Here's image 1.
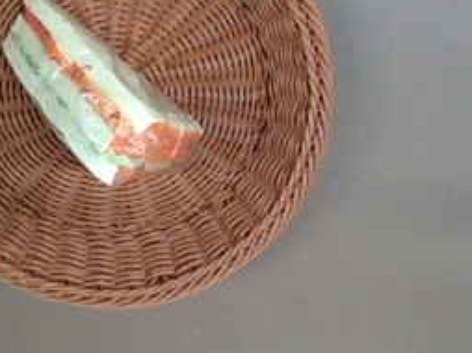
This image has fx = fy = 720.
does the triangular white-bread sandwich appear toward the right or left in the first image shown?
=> Left
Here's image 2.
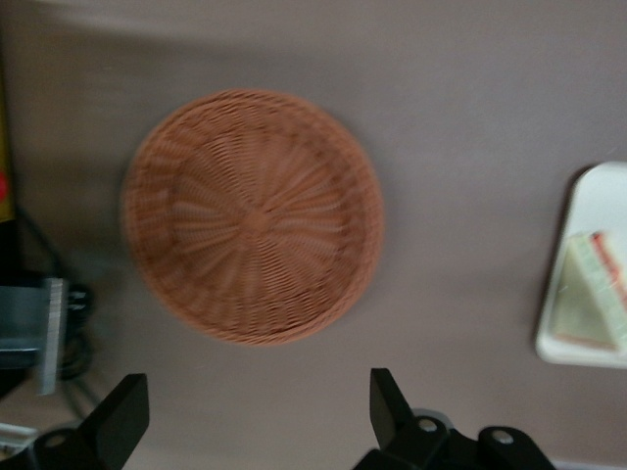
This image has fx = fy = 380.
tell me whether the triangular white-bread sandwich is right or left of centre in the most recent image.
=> Right
